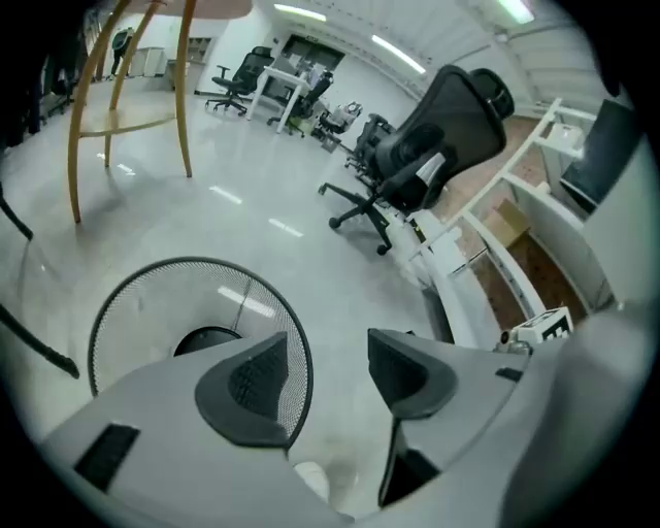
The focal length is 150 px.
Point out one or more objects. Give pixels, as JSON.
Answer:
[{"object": "wastebasket", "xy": [156, 310]}]

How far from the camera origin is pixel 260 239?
1.803 feet

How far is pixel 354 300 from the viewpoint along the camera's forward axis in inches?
24.41

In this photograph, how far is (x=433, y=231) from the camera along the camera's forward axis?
185.4cm

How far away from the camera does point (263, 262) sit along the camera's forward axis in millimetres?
501

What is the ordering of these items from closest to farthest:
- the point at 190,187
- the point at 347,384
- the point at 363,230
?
the point at 347,384
the point at 190,187
the point at 363,230

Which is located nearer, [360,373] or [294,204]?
[360,373]

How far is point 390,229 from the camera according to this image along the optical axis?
1.474m

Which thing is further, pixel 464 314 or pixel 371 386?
pixel 464 314

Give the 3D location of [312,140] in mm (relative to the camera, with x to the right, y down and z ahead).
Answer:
(-287, -2293, 2529)

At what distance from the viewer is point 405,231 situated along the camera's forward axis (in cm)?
181.7

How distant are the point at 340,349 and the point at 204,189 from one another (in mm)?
829

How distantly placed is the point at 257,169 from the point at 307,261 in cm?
71.8

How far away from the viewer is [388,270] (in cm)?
92.9

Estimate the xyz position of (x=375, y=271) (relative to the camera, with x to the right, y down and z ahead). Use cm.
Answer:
(26.6, 6.2, 84.1)

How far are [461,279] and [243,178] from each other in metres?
1.902

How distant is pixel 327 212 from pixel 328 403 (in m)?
0.927

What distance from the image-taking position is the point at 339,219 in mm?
832
